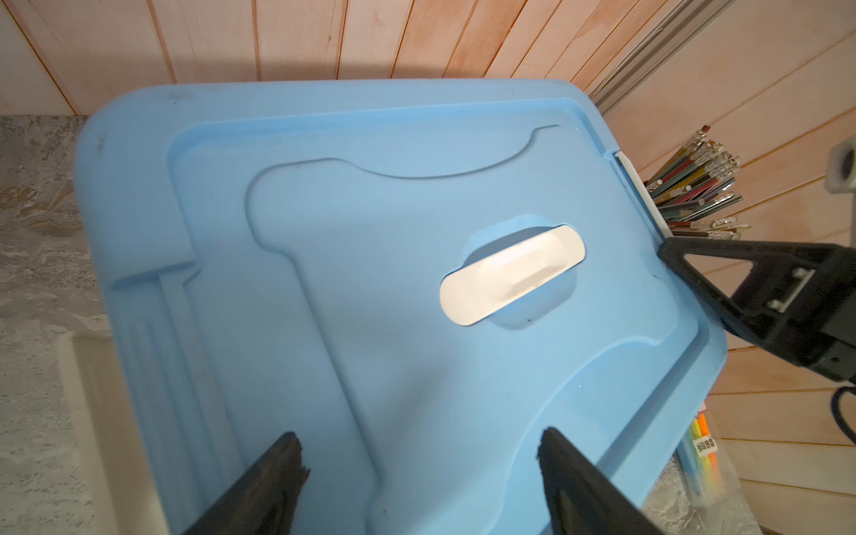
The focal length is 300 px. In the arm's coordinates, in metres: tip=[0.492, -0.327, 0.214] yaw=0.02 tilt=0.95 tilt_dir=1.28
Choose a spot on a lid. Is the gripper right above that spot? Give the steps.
Lid: at (370, 232)
Where the gripper would land: (396, 445)
Gap right in the picture ≈ -0.016 m
Gap up in the picture ≈ 0.078 m
Picture right, in the arm's axes = (cos(yaw), sin(yaw)) = (cos(0.02), sin(0.02)) = (1.000, 0.020)
Picture up, in the arm's axes = (-sin(yaw), cos(yaw)) = (-0.020, 1.000)
Move = gap right × picture right + gap up × picture up = -0.016 × (1.000, 0.020) + 0.078 × (-0.020, 1.000) = (-0.018, 0.078) m
New position = tip + move = (0.492, -0.327) + (-0.018, 0.078) = (0.474, -0.249) m
Distance to move = √((-0.018)² + 0.078²) = 0.080 m
Lined up (within 0.02 m)? 0.080 ≥ 0.02, so no
